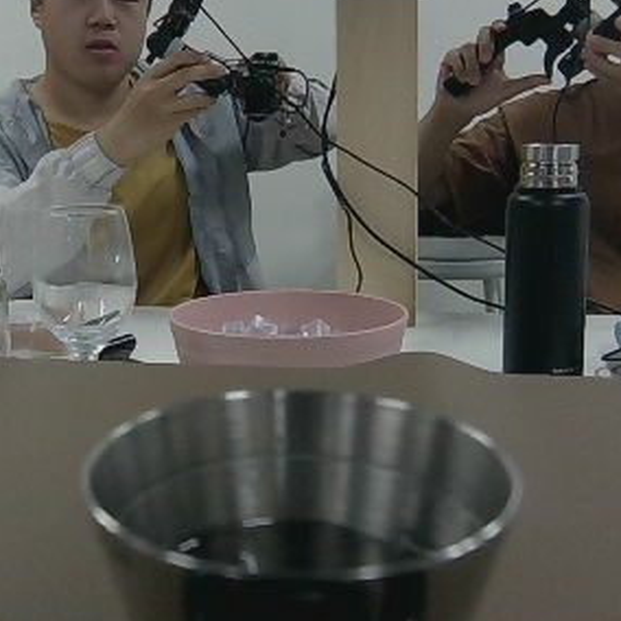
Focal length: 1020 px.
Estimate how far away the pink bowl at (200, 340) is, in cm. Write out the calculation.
Physical size ≈ 18.1 cm
Edge pixels: (171, 327), (405, 327)
Size in pixels = 405 − 171 = 234 px
Distance from the camera = focal length × physical size / size in pixels = 1020 × 18.1 / 234 = 78.9 cm
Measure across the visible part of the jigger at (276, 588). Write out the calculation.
Physical size ≈ 7.3 cm
Edge pixels: (119, 588), (482, 588)
Size in pixels = 482 − 119 = 363 px
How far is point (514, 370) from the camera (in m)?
0.926
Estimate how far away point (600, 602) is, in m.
0.333
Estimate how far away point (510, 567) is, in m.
0.358
